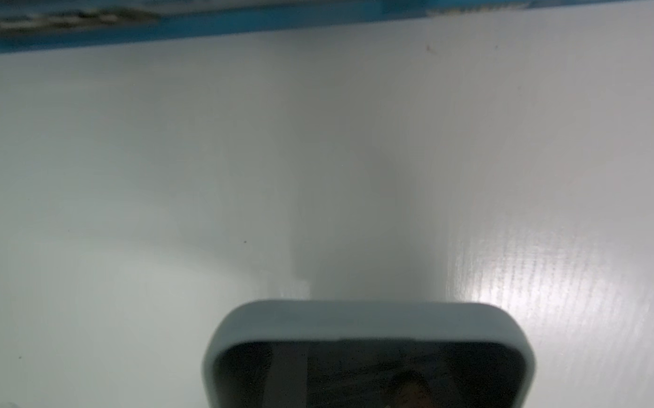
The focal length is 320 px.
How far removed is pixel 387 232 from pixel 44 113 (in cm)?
12.7

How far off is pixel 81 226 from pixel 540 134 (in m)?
0.171

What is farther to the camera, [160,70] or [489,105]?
[160,70]

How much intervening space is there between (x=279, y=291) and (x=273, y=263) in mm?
12

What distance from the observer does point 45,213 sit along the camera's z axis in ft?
0.463

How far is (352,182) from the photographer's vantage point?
107 millimetres

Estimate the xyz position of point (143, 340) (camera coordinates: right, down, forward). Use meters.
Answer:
(-0.083, 0.060, 0.153)

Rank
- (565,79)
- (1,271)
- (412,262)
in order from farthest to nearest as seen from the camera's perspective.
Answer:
1. (1,271)
2. (412,262)
3. (565,79)

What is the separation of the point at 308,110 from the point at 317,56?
15 mm

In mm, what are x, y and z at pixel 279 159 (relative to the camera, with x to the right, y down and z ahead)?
(-15, -14, 111)

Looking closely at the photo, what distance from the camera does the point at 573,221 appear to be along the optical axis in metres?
0.093

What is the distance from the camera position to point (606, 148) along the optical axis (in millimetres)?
85

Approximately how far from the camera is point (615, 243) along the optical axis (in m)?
0.091

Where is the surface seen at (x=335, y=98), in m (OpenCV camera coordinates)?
(0.004, -0.030, 0.101)

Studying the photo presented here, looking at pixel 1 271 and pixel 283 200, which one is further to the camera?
pixel 1 271

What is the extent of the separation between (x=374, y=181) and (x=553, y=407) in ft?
0.381

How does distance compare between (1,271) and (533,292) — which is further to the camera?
(1,271)

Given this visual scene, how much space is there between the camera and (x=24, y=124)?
13.0 cm

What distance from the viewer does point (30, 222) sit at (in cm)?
14.5

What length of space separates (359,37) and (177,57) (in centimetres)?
5.8

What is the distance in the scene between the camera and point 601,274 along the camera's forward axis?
9.5 cm

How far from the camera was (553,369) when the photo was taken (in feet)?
0.359

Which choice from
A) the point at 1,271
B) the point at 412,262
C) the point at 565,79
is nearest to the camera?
the point at 565,79
